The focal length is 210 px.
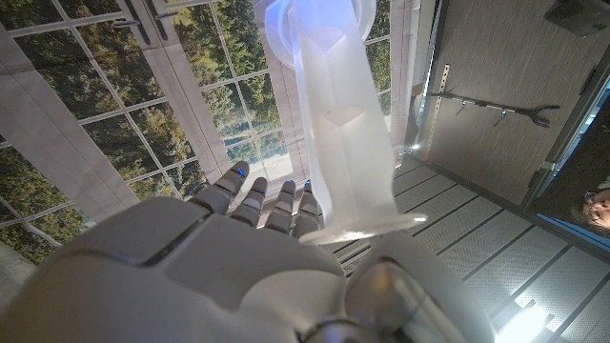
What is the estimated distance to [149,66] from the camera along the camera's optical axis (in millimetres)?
602

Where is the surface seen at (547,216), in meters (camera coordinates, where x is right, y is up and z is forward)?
(1.722, -0.251, 1.540)

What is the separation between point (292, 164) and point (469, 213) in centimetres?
165.0

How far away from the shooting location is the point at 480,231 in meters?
1.624

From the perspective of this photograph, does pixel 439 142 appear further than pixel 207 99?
Yes

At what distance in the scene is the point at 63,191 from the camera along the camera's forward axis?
2.136ft

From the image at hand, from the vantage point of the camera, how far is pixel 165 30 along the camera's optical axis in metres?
0.583

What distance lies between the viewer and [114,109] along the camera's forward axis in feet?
2.008

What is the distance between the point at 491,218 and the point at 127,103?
230.3cm

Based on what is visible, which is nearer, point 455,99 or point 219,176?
point 219,176

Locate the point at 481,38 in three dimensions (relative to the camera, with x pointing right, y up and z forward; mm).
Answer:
(1262, 948, 1557)

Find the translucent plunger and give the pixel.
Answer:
[340, 124]

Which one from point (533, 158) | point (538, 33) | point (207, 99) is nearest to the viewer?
point (207, 99)

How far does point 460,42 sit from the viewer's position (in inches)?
66.30

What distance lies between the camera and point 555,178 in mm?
1438

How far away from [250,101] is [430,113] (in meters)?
2.004

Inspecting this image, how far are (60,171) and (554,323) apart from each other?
2225 mm

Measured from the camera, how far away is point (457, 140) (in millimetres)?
1950
